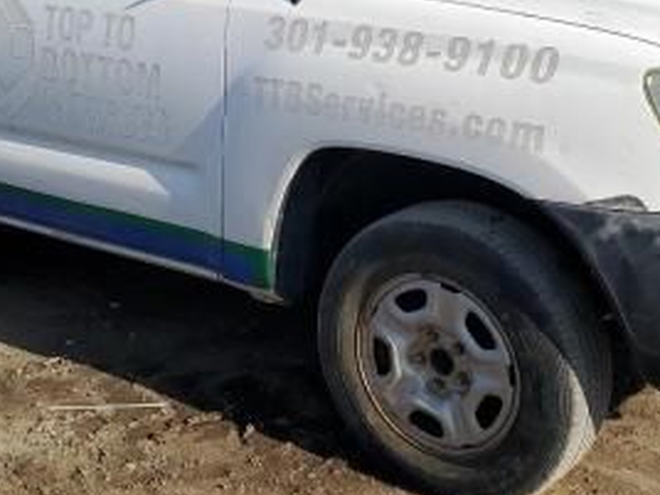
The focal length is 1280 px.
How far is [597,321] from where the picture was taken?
125 inches

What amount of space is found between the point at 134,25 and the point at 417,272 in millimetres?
1107

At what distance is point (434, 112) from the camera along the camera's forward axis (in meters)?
3.07

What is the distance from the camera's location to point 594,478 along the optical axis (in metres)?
3.56

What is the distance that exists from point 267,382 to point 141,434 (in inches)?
19.2

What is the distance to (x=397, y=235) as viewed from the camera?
3235 mm

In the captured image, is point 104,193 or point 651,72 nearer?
point 651,72

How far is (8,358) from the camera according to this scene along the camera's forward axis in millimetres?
4387

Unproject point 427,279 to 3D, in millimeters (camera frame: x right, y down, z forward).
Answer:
(244, 78, 3246)

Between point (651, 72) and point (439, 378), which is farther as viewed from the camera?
point (439, 378)

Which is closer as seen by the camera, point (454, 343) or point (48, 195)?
point (454, 343)

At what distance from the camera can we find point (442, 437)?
3.40 m

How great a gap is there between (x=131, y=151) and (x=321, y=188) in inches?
24.9

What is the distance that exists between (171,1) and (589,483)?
5.73 feet

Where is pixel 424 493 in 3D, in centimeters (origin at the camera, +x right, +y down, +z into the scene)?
(25, 65, 347)

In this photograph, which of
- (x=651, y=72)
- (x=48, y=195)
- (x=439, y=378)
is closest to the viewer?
(x=651, y=72)

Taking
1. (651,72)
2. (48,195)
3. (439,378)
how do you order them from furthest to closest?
(48,195) > (439,378) > (651,72)

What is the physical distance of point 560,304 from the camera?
3.07 meters

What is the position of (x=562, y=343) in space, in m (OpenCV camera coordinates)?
(0.55, 0.22, 3.08)

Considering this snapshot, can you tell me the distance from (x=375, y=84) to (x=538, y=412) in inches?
34.9

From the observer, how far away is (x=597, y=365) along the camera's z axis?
3159 mm

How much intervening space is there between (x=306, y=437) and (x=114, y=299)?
4.43 feet

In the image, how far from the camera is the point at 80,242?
408cm
